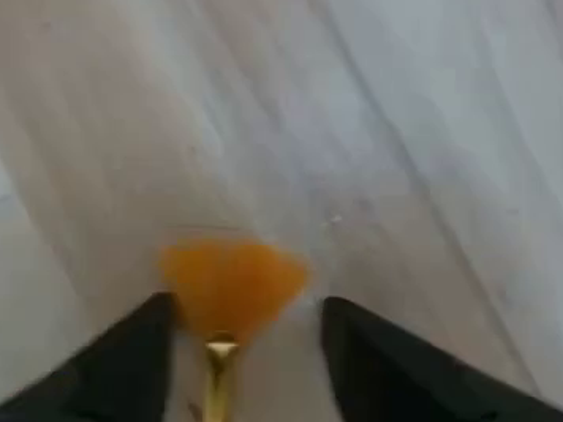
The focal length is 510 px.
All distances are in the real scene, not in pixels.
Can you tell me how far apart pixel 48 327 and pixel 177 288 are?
0.093 ft

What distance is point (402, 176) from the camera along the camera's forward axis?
4.33 inches

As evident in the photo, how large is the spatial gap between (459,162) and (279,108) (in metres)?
0.038

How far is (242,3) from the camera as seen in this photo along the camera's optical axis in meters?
0.106

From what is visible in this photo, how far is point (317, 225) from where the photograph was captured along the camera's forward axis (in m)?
0.108

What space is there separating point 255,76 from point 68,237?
0.166 feet

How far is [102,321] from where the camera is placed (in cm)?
10.2

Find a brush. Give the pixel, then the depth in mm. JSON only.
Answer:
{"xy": [225, 293], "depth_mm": 104}

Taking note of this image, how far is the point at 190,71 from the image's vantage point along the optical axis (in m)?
0.105

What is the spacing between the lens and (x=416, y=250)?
0.362 feet

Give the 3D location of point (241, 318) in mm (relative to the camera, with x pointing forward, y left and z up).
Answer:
(105, 8, -22)

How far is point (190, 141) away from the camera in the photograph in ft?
0.343

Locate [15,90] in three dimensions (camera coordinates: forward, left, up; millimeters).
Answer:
(100, 55, 25)

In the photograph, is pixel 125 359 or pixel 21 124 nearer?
pixel 125 359

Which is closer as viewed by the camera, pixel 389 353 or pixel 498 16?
pixel 389 353

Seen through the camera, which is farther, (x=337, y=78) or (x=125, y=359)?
(x=337, y=78)

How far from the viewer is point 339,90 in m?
0.108
